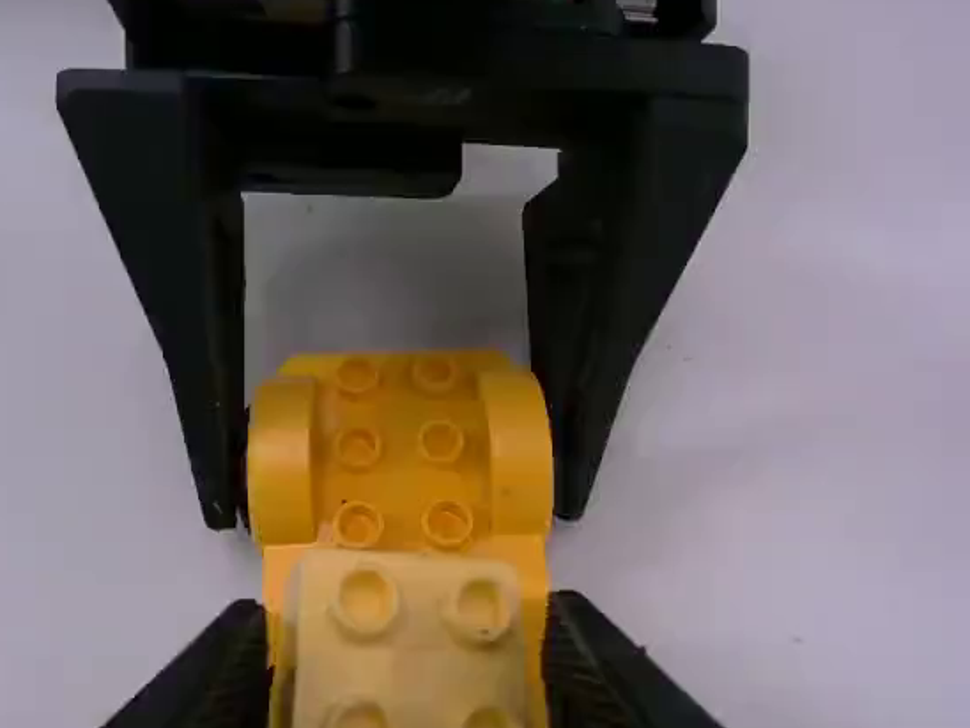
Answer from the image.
If I want the fingers aimed exactly at the yellow plastic block near column 400, row 698, how do I shift them without going forward? A rough figure will do. Answer: Left: 1 mm / down: 3 mm.
